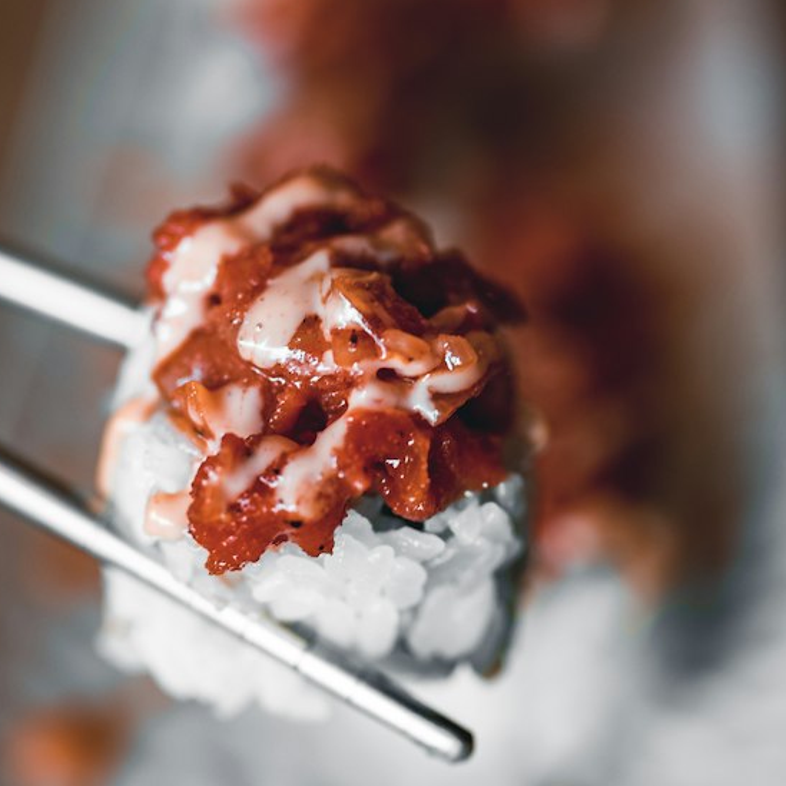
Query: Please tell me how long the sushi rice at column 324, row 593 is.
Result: The maximum extent of the sushi rice at column 324, row 593 is roughly 0.040 m.
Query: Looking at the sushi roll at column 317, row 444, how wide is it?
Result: The span of the sushi roll at column 317, row 444 from edge to edge is 0.040 m.
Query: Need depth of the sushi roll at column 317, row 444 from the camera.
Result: The distance from the camera to the sushi roll at column 317, row 444 is 0.172 m.
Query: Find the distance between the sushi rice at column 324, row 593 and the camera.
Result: The depth at the sushi rice at column 324, row 593 is 0.179 m.
